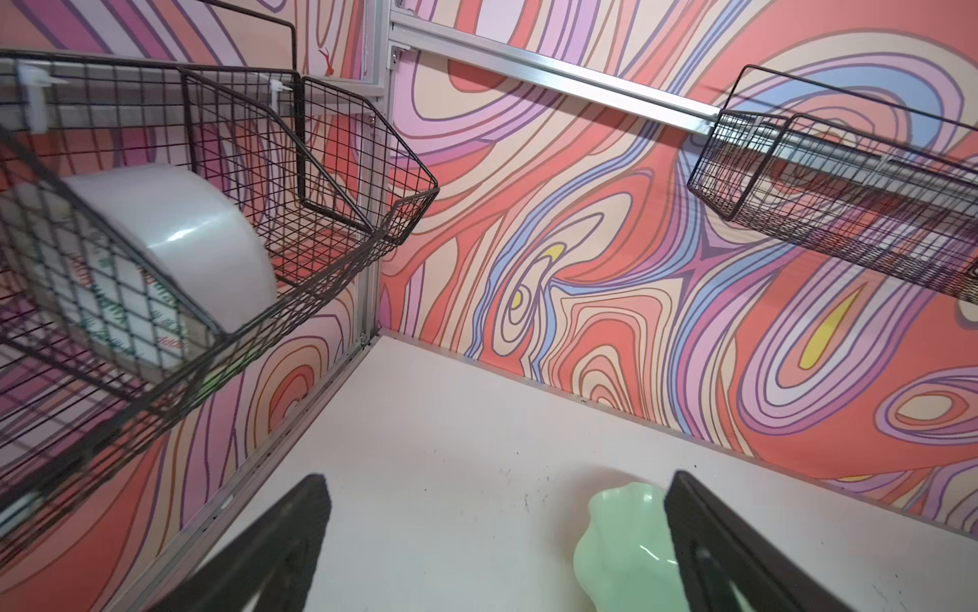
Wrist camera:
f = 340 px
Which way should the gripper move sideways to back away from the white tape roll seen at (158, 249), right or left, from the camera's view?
Right.
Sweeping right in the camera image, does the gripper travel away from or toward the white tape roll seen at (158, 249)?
Away from.
